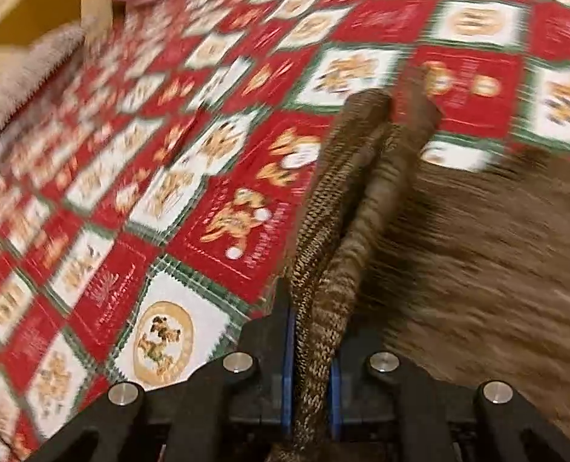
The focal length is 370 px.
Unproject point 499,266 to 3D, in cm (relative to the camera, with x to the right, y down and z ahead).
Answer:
(9.2, 1.7, 14.1)

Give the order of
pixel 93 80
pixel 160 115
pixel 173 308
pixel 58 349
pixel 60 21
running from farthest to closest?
pixel 60 21 → pixel 93 80 → pixel 160 115 → pixel 58 349 → pixel 173 308

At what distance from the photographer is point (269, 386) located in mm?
77

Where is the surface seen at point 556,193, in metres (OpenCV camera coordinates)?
(0.134, -0.015, 0.147)

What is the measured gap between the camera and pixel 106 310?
253 mm

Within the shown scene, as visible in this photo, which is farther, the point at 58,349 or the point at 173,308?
the point at 58,349

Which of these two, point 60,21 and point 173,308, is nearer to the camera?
point 173,308

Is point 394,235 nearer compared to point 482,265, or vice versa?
point 482,265

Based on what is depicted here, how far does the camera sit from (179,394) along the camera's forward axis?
2.93 inches

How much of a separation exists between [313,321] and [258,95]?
276 mm

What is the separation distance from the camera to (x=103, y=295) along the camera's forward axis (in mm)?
266

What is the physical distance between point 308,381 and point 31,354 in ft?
0.999

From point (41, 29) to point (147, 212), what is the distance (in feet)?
4.246

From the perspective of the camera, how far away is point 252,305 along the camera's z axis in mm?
203

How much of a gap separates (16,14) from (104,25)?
0.384 m

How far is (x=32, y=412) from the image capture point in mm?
228

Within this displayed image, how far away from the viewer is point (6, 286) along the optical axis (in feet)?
1.155

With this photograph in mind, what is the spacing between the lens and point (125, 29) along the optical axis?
3.192 ft

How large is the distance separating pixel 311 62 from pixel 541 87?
0.207 m

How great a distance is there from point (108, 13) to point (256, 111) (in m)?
1.333

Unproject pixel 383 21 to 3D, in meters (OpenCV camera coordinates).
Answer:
(0.095, -0.202, 0.309)

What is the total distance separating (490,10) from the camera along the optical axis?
0.836 feet

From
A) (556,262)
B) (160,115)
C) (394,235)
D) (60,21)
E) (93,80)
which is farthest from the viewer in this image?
(60,21)
